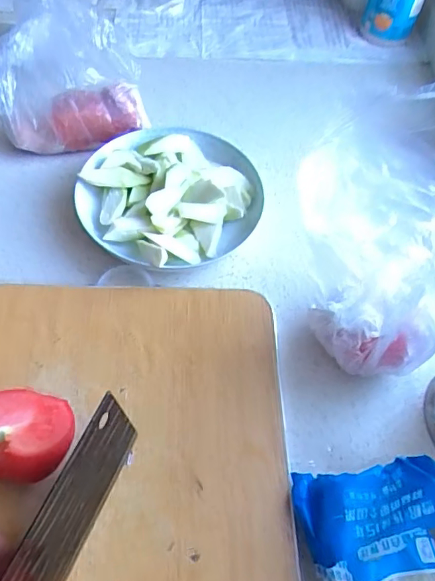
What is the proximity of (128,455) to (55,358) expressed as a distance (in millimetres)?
107

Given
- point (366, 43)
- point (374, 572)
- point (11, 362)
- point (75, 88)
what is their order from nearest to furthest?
1. point (374, 572)
2. point (11, 362)
3. point (75, 88)
4. point (366, 43)

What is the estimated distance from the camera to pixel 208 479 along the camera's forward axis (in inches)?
15.54

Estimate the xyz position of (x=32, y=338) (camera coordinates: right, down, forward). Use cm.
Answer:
(-16.4, 4.3, 44.4)

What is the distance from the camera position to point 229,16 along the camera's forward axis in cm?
79.4

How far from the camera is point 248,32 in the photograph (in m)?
0.779

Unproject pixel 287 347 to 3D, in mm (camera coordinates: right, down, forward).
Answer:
(67, 54, 486)

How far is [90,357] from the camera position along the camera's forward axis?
1.456 feet

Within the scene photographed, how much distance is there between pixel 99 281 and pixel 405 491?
0.320 metres

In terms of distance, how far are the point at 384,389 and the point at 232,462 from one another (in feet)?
0.534

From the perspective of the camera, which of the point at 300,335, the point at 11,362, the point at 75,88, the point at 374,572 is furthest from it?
the point at 75,88

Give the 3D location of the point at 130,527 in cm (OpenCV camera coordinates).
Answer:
(-6.4, 17.4, 37.6)

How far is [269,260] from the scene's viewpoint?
1.743 ft

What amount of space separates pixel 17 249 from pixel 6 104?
173 mm

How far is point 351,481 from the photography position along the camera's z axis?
0.378 metres

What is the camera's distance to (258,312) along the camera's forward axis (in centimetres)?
48.2

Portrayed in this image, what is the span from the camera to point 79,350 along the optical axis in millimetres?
446

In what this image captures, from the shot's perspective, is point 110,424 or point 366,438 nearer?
point 110,424

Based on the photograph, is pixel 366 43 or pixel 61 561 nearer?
pixel 61 561

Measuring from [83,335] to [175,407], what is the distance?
10.5 cm

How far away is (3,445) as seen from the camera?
1.138ft

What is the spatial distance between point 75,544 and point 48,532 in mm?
49

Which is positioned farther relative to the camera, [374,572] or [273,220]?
[273,220]
